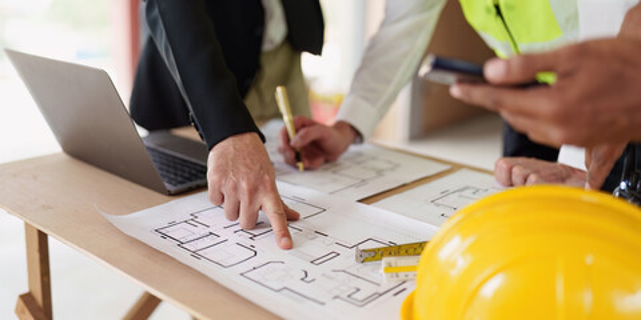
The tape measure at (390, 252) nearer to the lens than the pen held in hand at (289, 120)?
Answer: Yes.
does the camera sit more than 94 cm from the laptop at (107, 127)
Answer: Yes.
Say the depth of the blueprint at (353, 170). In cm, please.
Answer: 141.3 cm.
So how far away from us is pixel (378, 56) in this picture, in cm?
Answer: 159.3 cm.
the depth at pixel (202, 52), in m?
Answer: 1.256 m.
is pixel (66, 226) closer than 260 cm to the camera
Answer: Yes.
